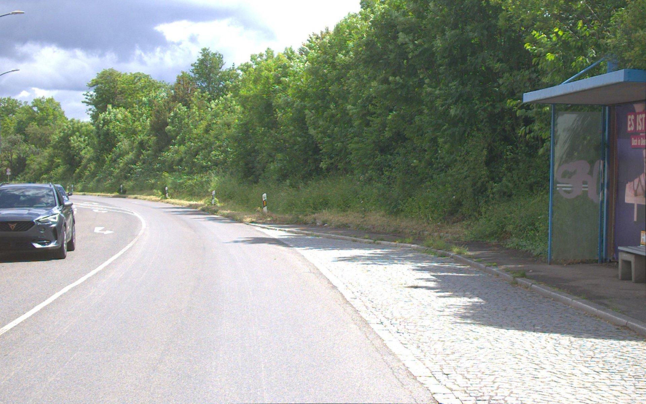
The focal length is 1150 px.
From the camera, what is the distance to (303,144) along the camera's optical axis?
49.8 metres

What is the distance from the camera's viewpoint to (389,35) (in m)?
30.1

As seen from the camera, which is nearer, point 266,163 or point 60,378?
point 60,378

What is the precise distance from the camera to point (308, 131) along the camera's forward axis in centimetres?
4814

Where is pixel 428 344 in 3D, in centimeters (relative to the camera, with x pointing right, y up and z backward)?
(102, -137, -1088)

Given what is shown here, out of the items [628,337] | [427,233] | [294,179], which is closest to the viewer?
[628,337]

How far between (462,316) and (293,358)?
352 centimetres

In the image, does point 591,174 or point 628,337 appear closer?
point 628,337

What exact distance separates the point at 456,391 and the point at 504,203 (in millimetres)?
19050

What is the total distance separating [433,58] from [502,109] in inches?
102

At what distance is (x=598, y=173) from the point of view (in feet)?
63.2

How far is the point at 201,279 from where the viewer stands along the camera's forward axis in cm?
1797

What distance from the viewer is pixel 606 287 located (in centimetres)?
1587

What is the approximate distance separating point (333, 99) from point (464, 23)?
1717 cm

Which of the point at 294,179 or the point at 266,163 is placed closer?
the point at 294,179

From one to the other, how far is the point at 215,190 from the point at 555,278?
5825cm

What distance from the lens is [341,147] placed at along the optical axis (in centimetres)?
4488

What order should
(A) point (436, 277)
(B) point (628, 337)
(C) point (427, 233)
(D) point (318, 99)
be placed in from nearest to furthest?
(B) point (628, 337) → (A) point (436, 277) → (C) point (427, 233) → (D) point (318, 99)

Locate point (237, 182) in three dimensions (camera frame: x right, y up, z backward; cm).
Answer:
(-490, 91, -6751)

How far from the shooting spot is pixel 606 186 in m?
19.3

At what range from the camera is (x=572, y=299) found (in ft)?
48.4

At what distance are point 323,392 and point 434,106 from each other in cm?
2130

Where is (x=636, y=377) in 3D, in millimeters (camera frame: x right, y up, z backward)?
(2536, -1434, -9253)
